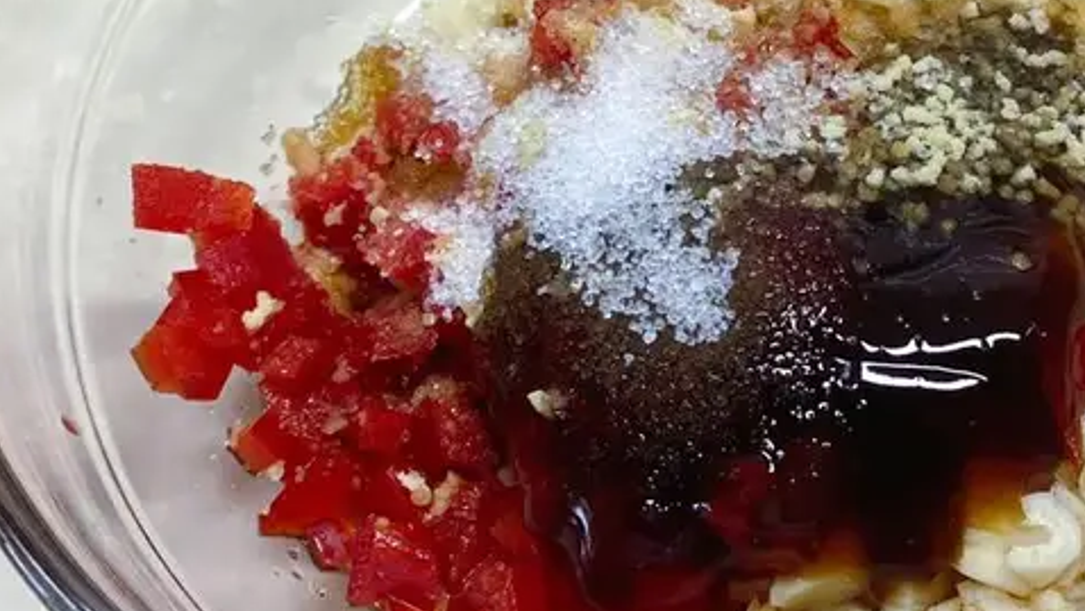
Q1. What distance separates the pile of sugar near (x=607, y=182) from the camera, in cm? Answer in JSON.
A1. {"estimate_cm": 25}

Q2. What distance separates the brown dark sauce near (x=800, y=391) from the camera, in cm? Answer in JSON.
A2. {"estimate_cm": 24}

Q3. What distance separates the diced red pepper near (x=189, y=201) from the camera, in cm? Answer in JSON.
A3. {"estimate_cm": 26}

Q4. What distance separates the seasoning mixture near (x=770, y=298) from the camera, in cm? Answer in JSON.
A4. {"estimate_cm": 24}

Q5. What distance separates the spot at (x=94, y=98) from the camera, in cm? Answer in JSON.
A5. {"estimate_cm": 27}

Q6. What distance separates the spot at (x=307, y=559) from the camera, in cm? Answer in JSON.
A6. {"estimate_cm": 25}

